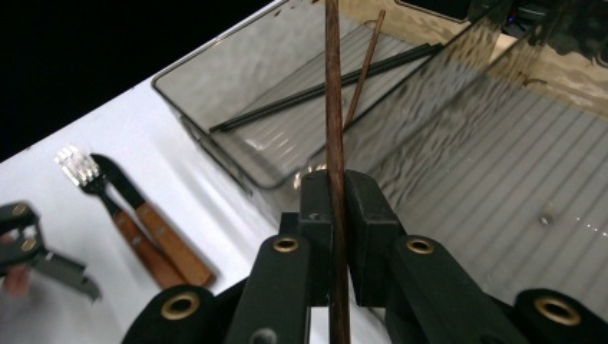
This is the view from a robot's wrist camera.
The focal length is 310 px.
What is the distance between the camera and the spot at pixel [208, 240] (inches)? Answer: Close to 9.4 inches.
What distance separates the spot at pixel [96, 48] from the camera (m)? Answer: Estimated at 0.525 metres.
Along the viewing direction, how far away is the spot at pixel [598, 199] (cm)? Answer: Close to 20.6 centimetres.
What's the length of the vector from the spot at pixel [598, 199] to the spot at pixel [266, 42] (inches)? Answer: 11.3 inches or so.
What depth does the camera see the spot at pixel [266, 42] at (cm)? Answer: Close to 29.4 centimetres.
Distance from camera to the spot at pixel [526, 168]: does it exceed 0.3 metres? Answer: No
